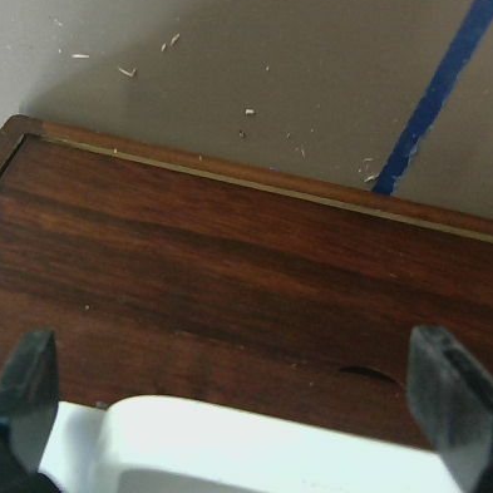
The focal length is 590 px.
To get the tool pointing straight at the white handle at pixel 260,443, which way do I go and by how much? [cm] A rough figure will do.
1 cm to the right and 3 cm down

